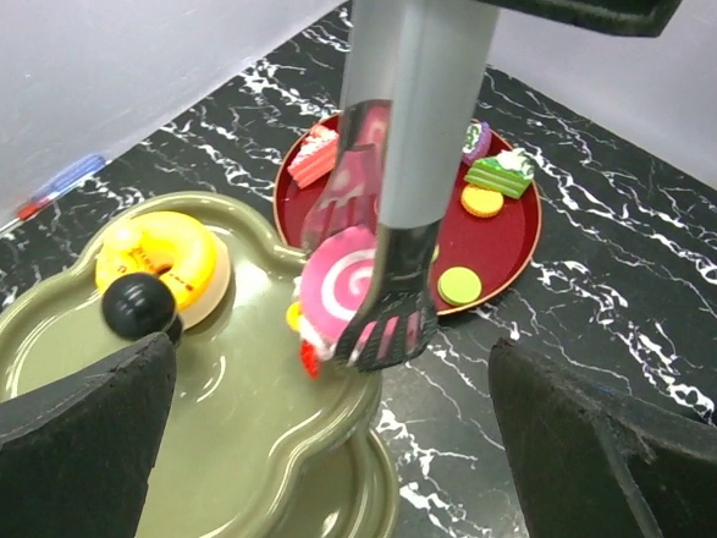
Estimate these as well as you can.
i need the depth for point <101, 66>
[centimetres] roughly 59.4 centimetres
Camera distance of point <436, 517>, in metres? roughly 0.460 metres
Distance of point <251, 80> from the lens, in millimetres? roughly 730 millimetres
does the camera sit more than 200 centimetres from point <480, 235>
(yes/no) no
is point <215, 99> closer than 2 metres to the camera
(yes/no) yes
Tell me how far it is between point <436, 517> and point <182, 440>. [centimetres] roughly 29.5 centimetres
